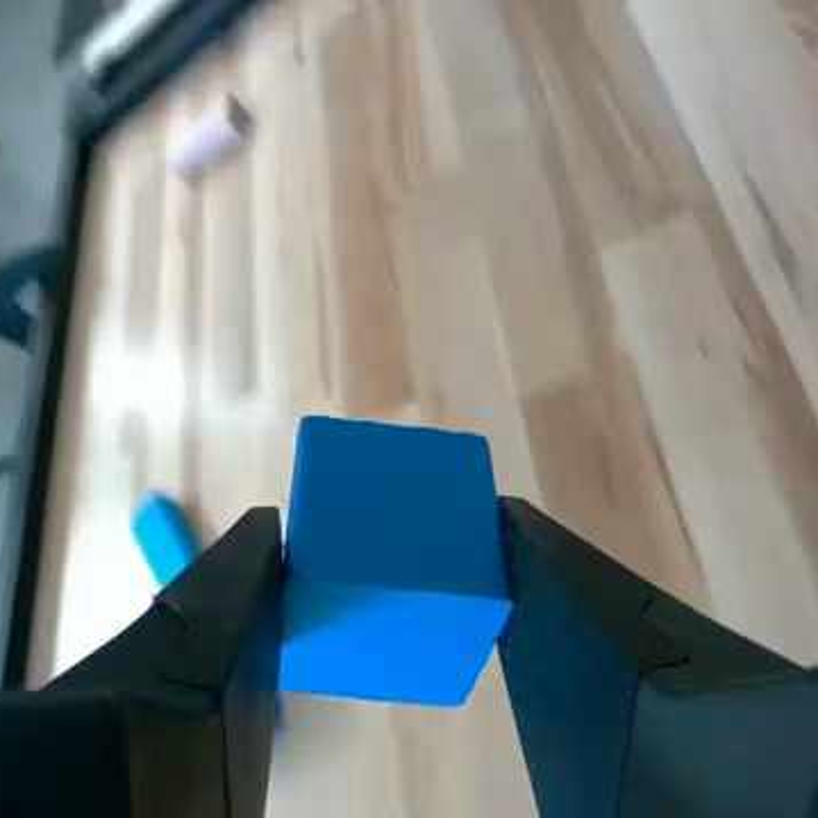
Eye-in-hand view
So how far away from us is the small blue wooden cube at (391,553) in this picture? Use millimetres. The camera is 93 mm from the small blue wooden cube at (391,553).
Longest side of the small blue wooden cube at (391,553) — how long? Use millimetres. Estimated 39 mm.
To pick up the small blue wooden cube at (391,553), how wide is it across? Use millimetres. My estimate is 28 mm.
